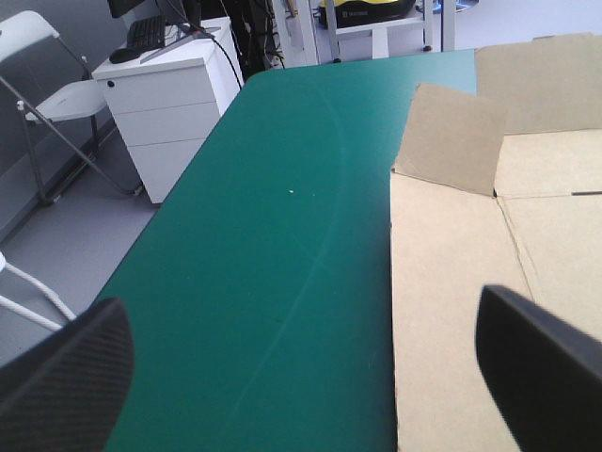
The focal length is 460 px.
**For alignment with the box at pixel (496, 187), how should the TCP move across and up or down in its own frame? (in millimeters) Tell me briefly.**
Shift 185 millimeters to the right and 68 millimeters down.

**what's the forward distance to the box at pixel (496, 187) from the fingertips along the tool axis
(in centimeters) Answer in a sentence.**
The forward offset of the box at pixel (496, 187) from the gripper's fingertips along the tool axis is 30.6 centimeters.

